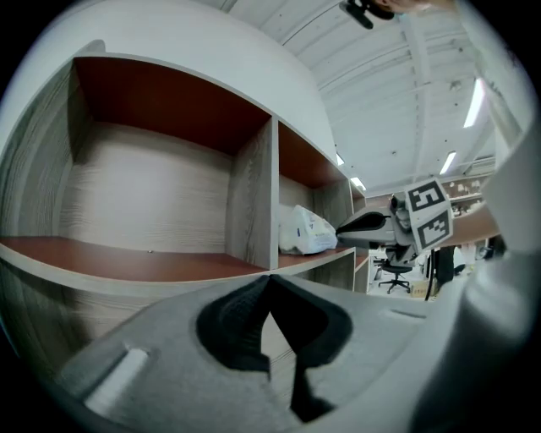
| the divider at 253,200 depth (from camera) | 16.2cm. |
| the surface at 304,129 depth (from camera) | 48.7cm. |
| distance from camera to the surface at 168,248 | 16.2cm. |
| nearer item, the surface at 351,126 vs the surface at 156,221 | The surface at 156,221. |
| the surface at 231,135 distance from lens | 19.3cm. |
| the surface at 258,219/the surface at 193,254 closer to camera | The surface at 258,219. |
